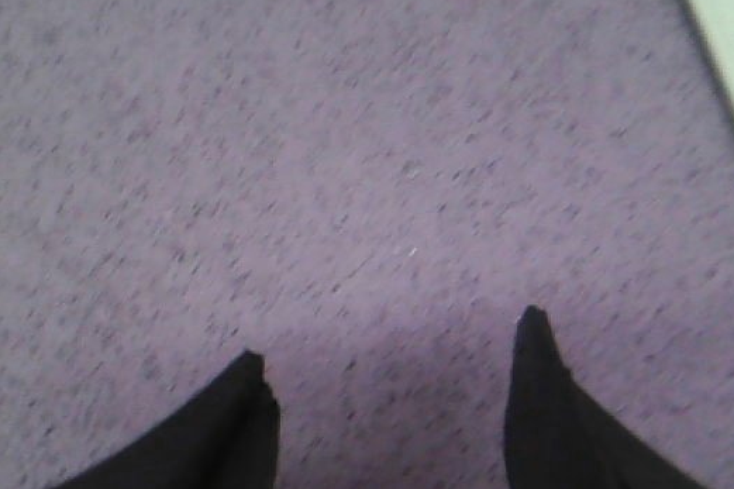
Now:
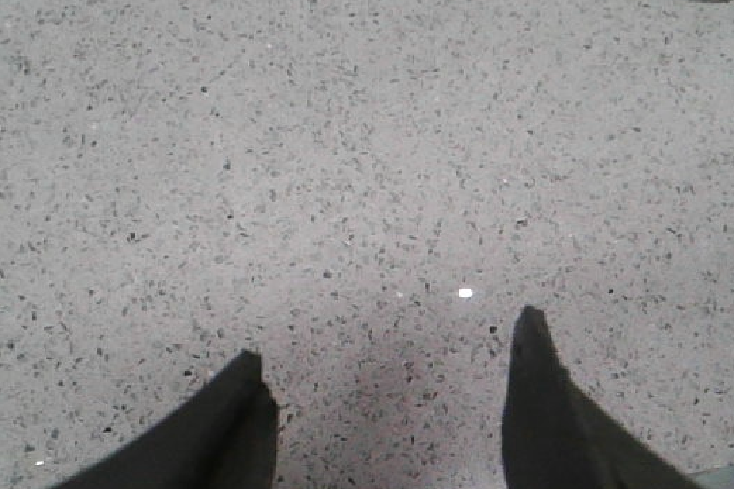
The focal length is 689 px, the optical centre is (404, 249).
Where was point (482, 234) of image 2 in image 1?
hidden
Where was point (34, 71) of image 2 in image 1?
[187, 260]
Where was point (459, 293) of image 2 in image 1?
out of view
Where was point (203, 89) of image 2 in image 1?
[333, 290]
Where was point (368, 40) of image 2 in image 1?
[490, 252]
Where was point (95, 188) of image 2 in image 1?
hidden
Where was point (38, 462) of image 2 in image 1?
out of view
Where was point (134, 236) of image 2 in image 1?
hidden
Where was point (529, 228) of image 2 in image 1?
hidden
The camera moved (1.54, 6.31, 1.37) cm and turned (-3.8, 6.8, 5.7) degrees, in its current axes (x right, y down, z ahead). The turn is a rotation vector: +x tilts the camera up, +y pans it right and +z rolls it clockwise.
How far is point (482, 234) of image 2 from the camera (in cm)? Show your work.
Same point in image 1: hidden, so can't triangulate
Depth by eye: about 24.9 cm
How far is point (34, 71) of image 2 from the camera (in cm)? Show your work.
Same point in image 1: (187, 260)
Lens distortion: small
Corrected for the turn = (187, 260) rotated by (3.8, -6.8, -5.7) degrees = (93, 240)
Parallax in y = 240 - 71 = 169 px
Pixels from centre = 240 - 249 = -9 px
Depth = (focal length * move down - pixels from centre * move ahead) / parallax = (689 * 6.31 - (-9) * 1.37) / 169 = (4347.59 - (-12.33)) / 169 = 4359.92 / 169 = 25.8 cm
